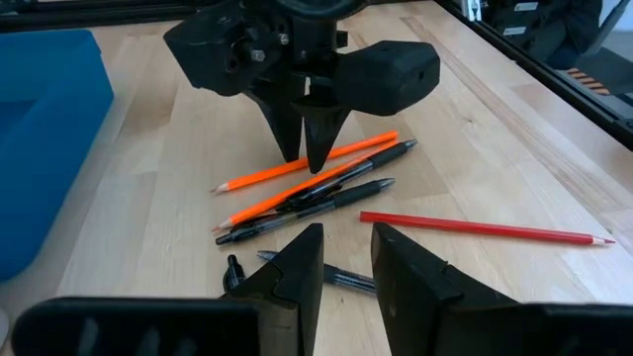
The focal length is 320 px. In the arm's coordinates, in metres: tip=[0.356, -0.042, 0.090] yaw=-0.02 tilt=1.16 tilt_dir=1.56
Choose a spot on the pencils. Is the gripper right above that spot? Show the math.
Pencils: at (279, 170)
Going straight down, the gripper lands at: (340, 343)
Offset right in the picture ≈ -0.046 m
Offset up in the picture ≈ 0.134 m
Picture right, in the arm's axes = (cos(yaw), sin(yaw)) = (cos(-0.02), sin(-0.02)) = (1.000, -0.020)
Picture up, in the arm's axes = (-sin(yaw), cos(yaw)) = (0.020, 1.000)
Move = offset right * picture right + offset up * picture up = -0.046 * (1.000, -0.020) + 0.134 * (0.020, 1.000) = (-0.043, 0.135) m
Target = tip + move = (0.356, -0.042) + (-0.043, 0.135) = (0.313, 0.093) m
Distance to move = sqrt((-0.043)^2 + 0.135^2) = 0.142 m
Lined up (within 0.02 m)? 0.142 >= 0.02, so no
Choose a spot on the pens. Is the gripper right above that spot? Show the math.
Pens: at (319, 206)
Going straight down, the gripper lands at: (340, 343)
Offset right in the picture ≈ -0.012 m
Offset up in the picture ≈ 0.094 m
Picture right, in the arm's axes = (cos(yaw), sin(yaw)) = (cos(-0.02), sin(-0.02)) = (1.000, -0.020)
Picture up, in the arm's axes = (-sin(yaw), cos(yaw)) = (0.020, 1.000)
Move = offset right * picture right + offset up * picture up = -0.012 * (1.000, -0.020) + 0.094 * (0.020, 1.000) = (-0.010, 0.094) m
Target = tip + move = (0.356, -0.042) + (-0.010, 0.094) = (0.346, 0.052) m
Distance to move = sqrt((-0.010)^2 + 0.094^2) = 0.095 m
Lined up (within 0.02 m)? 0.095 >= 0.02, so no
